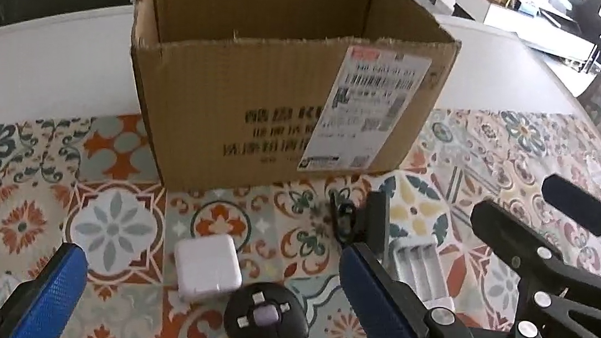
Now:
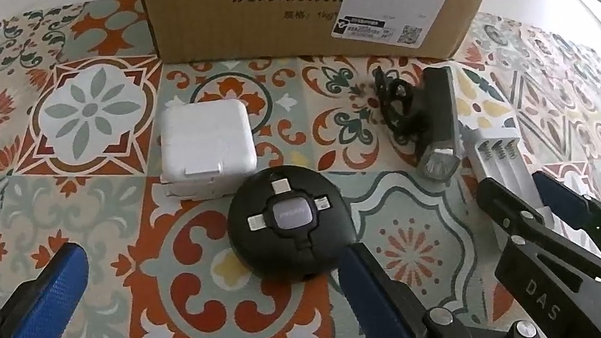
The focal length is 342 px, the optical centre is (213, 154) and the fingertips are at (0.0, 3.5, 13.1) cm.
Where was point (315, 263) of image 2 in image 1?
out of view
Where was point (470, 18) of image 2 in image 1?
[414, 137]
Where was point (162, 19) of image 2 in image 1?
[169, 164]
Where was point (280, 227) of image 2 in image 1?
[258, 325]
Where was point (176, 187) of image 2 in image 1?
[187, 297]
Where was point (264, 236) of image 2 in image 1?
[247, 330]
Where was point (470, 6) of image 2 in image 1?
[413, 132]
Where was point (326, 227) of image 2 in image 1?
[287, 322]
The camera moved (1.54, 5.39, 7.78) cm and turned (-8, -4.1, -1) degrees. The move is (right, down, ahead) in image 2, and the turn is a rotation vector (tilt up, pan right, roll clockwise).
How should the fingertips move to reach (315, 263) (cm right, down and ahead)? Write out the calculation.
In image 1: out of view, so can't triangulate
Estimated depth ≈ 13.0 cm
Right of the camera ≈ 4.2 cm
Down from the camera ≈ 4.5 cm
Offset = (right, down, depth) - fingertips = (4.2, 4.5, 13.0) - (0.0, 3.5, 13.1) = (4.2, 1.0, -0.1) cm
Between the fingers? maybe
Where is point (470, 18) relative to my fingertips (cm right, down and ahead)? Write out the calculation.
In image 1: (414, 137)
Lens distortion: too large to triangulate
Estimated depth ≈ 18.3 cm
Right of the camera ≈ 19.0 cm
Down from the camera ≈ -10.0 cm
Offset = (right, down, depth) - fingertips = (19.0, -10.0, 18.3) - (0.0, 3.5, 13.1) = (19.0, -13.5, 5.2) cm
Between the fingers? no
